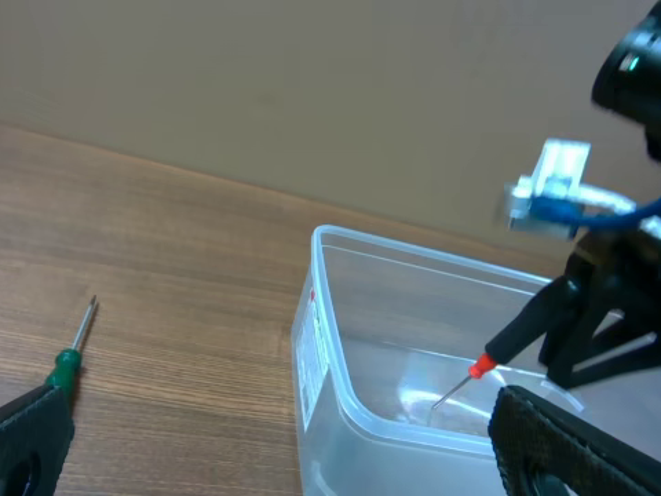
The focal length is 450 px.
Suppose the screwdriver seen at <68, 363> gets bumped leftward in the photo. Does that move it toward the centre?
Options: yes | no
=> no
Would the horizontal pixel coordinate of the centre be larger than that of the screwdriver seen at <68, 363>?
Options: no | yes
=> yes
